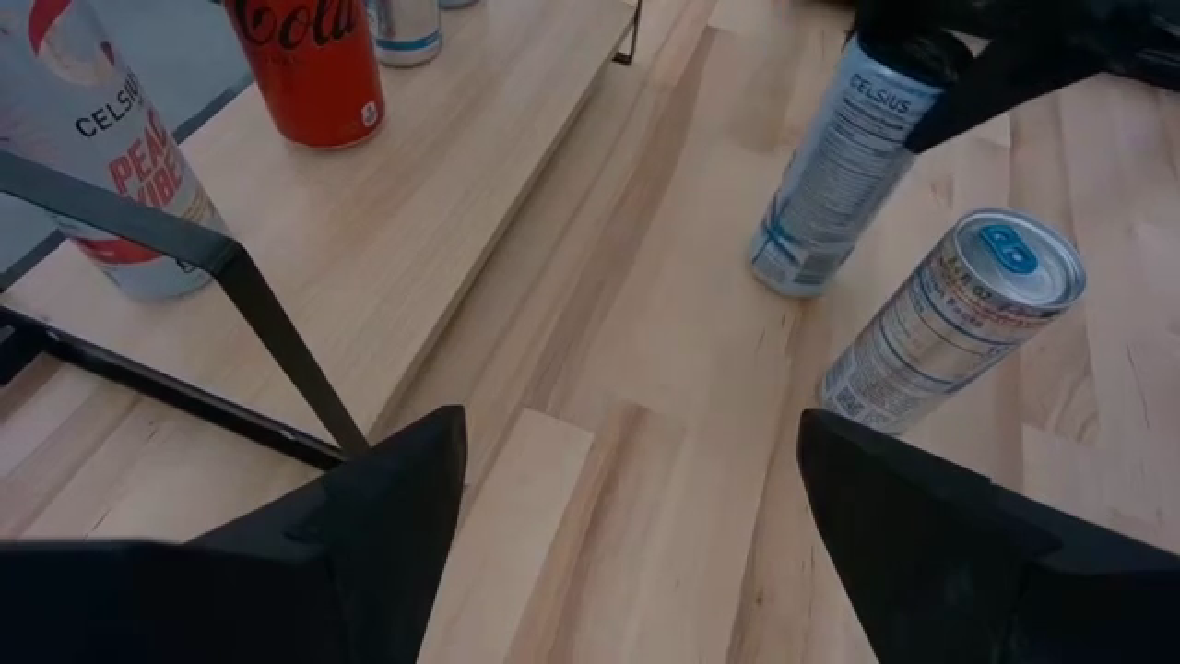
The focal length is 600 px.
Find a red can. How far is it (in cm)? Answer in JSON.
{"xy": [301, 35], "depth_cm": 29.3}
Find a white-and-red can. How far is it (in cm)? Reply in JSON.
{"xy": [80, 118], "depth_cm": 21.3}
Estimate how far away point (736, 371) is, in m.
0.355
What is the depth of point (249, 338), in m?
0.287
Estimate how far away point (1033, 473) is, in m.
0.338
